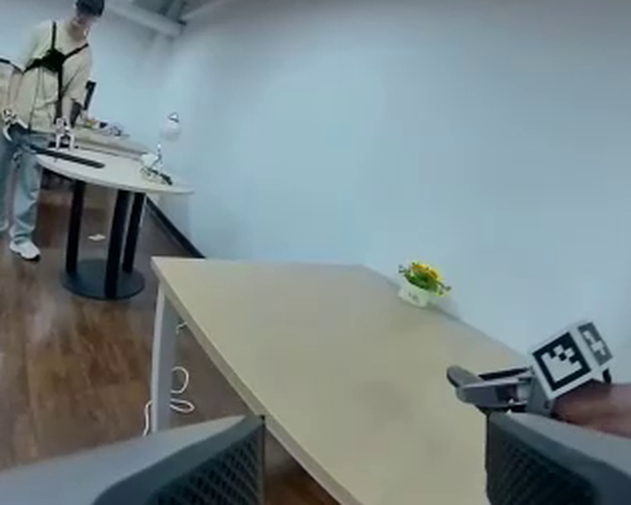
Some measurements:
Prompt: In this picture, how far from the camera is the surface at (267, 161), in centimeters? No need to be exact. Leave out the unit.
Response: 217

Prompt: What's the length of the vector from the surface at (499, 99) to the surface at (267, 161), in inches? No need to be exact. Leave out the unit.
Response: 61

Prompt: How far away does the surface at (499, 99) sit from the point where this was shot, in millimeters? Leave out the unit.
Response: 1085

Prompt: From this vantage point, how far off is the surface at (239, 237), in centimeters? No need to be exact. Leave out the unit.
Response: 236

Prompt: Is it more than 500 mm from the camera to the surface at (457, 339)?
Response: Yes

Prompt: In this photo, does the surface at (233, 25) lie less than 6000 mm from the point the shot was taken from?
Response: Yes

